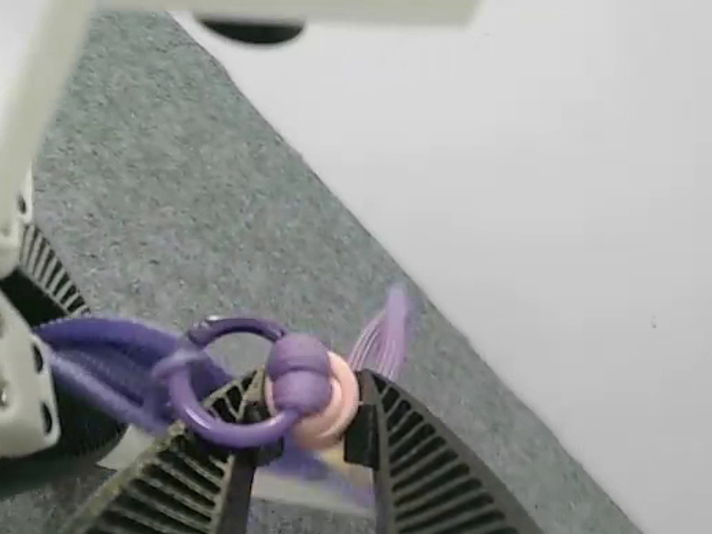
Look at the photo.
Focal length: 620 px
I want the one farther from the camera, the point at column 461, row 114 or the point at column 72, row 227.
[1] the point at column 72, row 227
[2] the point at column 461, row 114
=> 2
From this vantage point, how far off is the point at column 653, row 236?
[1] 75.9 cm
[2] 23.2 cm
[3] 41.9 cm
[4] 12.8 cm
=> 3
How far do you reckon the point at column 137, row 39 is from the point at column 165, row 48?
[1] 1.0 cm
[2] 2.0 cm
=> 2
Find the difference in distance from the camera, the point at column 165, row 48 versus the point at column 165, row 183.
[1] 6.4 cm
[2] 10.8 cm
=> 1
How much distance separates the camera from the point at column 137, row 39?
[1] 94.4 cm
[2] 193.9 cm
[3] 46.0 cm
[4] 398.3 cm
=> 3
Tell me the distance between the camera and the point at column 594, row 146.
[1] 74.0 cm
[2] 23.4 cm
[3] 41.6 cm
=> 3
